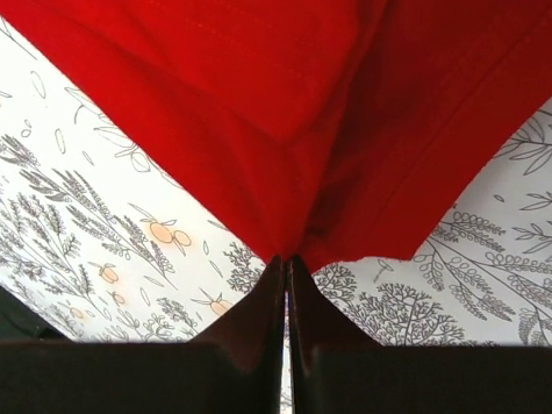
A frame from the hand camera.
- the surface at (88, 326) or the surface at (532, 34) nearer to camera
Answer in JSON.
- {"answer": "surface at (532, 34)"}
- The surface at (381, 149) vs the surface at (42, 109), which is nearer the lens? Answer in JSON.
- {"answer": "surface at (381, 149)"}
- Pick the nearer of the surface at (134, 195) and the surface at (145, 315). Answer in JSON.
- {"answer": "surface at (134, 195)"}
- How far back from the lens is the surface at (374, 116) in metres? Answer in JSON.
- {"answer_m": 0.126}
